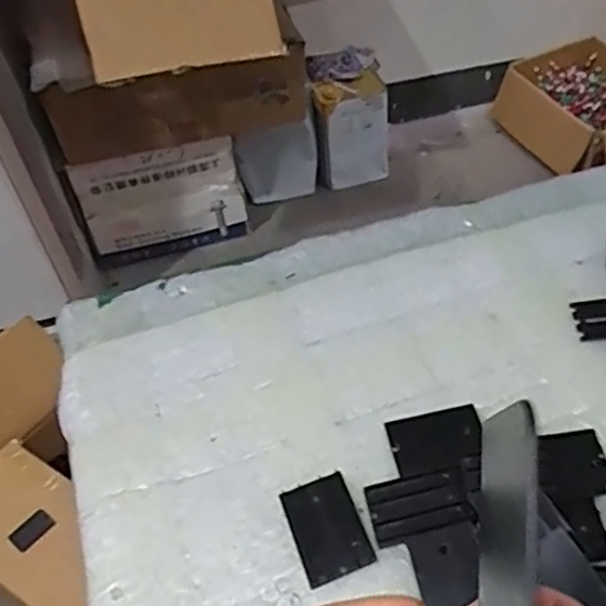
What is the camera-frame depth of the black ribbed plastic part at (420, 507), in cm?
37.3
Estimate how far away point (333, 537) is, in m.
0.36
